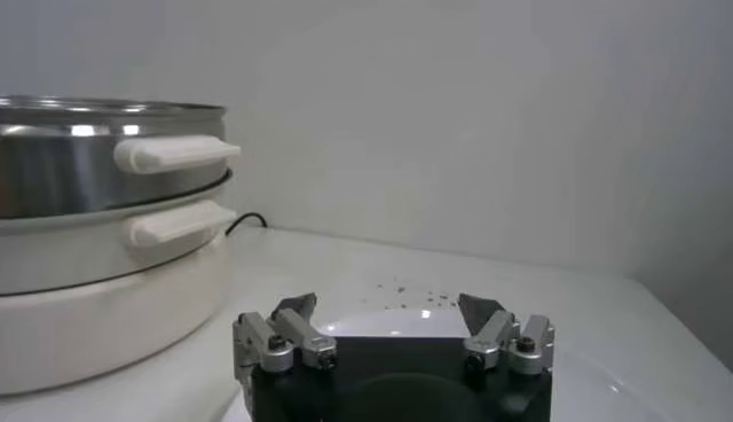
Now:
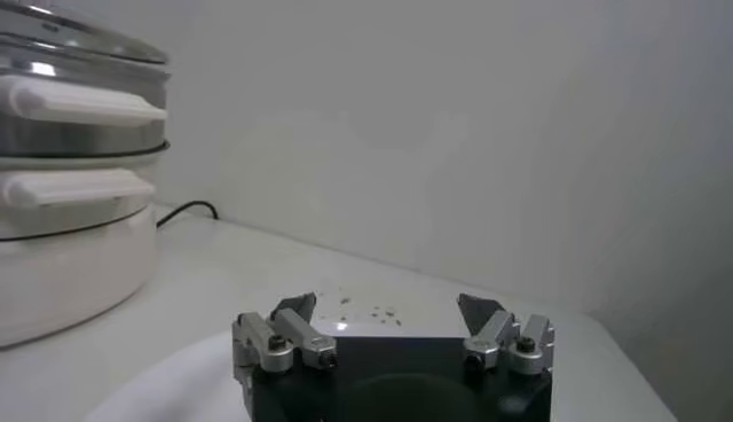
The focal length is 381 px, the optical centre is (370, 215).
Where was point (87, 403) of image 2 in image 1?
[216, 398]
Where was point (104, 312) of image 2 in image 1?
[202, 323]
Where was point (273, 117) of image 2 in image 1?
[308, 127]
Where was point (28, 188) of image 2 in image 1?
[150, 230]
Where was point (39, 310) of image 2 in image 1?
[160, 327]
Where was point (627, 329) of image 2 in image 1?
[669, 288]
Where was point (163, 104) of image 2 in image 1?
[224, 136]
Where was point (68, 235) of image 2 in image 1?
[173, 263]
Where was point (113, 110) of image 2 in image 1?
[202, 155]
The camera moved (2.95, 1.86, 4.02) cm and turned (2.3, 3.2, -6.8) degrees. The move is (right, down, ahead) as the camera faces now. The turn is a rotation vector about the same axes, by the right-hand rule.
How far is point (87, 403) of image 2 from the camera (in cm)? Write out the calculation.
Match in image 1: (216, 398)
Lens distortion: small
Without the rotation = (216, 398) rotated by (-2.3, -3.2, 6.8) degrees = (165, 400)
Shift in x = 165 - 87 = 78 px
Pixels from centre = 165 - 370 = -205 px
Depth = (focal length × move right - pixels from centre × move ahead) / shift = (381 × 2.95 - (-205) × 4.02) / 78 = (1123.95 - (-824.1)) / 78 = 1948.05 / 78 = 25.0 cm
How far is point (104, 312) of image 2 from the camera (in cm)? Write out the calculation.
Match in image 1: (202, 323)
Lens distortion: small
Without the rotation = (202, 323) rotated by (-2.3, -3.2, 6.8) degrees = (161, 320)
Shift in x = 161 - 104 = 57 px
Pixels from centre = 161 - 370 = -209 px
Depth = (focal length × move right - pixels from centre × move ahead) / shift = (381 × 2.95 - (-209) × 4.02) / 57 = (1123.95 - (-840.18)) / 57 = 1964.13 / 57 = 34.5 cm
